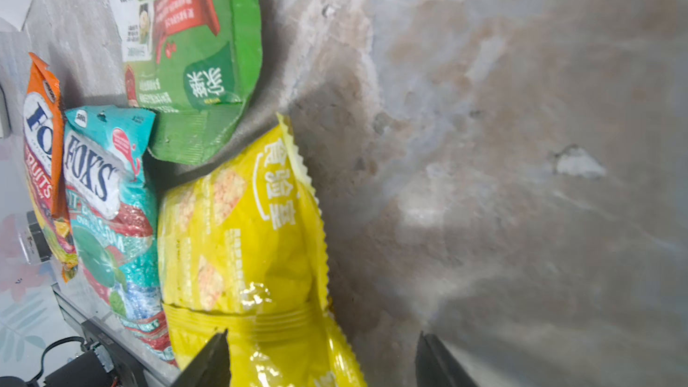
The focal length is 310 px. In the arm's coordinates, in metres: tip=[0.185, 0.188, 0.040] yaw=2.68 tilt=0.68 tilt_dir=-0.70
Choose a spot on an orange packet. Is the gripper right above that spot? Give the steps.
Orange packet: pixel (41, 111)
Spot straight below the gripper: (324, 347)
Gap right in the picture ~ -0.278 m
Gap up in the picture ~ 0.044 m
Picture right, in the arm's axes = (cos(yaw), sin(yaw)) = (cos(2.68), sin(2.68)) = (-0.895, 0.445)
Picture up, in the arm's axes = (-sin(yaw), cos(yaw)) = (-0.445, -0.895)
Move = gap right * picture right + gap up * picture up = -0.278 * (-0.895, 0.445) + 0.044 * (-0.445, -0.895) = (0.229, -0.163) m
New position = tip + move = (0.185, 0.188) + (0.229, -0.163) = (0.414, 0.025) m
Length of the move = sqrt(0.229**2 + (-0.163)**2) = 0.281 m
Lined up (within 0.02 m)? 0.281 >= 0.02, so no
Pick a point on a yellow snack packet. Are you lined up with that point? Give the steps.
Yellow snack packet: pixel (243, 269)
Spot straight below the gripper: (324, 347)
Gap right in the picture ~ -0.029 m
Gap up in the picture ~ 0.018 m
Picture right, in the arm's axes = (cos(yaw), sin(yaw)) = (cos(2.68), sin(2.68)) = (-0.895, 0.445)
Picture up, in the arm's axes = (-sin(yaw), cos(yaw)) = (-0.445, -0.895)
Move = gap right * picture right + gap up * picture up = -0.029 * (-0.895, 0.445) + 0.018 * (-0.445, -0.895) = (0.018, -0.029) m
New position = tip + move = (0.185, 0.188) + (0.018, -0.029) = (0.203, 0.159) m
Length of the move = sqrt(0.018**2 + (-0.029)**2) = 0.034 m
Lined up (within 0.02 m)? 0.034 >= 0.02, so no
